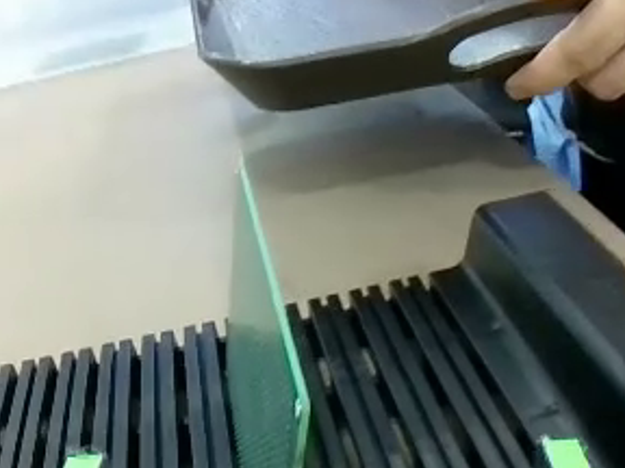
direct distance pixel [137, 126]–pixel [539, 362] (cm) = 41
range to pixel [137, 126] (cm) = 58
viewer distance to pixel [387, 313] (cm) = 28
pixel [261, 135] or pixel [565, 237] farther away = pixel [261, 135]
